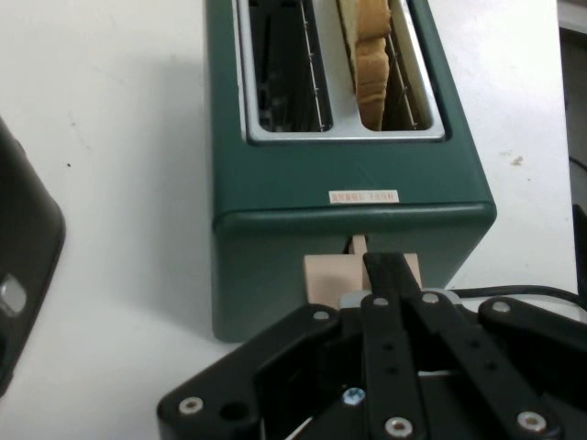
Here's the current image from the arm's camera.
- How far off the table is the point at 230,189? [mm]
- around 158mm
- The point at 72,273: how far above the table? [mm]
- around 0mm
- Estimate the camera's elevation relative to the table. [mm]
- around 352mm
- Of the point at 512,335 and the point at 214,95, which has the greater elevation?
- the point at 512,335
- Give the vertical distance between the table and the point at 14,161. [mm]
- around 87mm
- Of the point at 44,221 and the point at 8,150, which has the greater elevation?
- the point at 8,150
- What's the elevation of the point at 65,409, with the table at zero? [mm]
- around 0mm
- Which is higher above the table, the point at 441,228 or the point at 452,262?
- the point at 441,228
